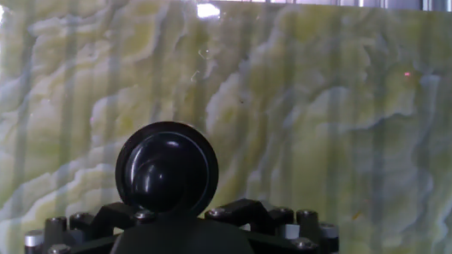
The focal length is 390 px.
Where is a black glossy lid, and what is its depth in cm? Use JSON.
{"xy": [167, 164], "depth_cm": 18.5}
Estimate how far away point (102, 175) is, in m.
0.35
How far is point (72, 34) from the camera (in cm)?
35.6
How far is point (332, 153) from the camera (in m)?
0.35
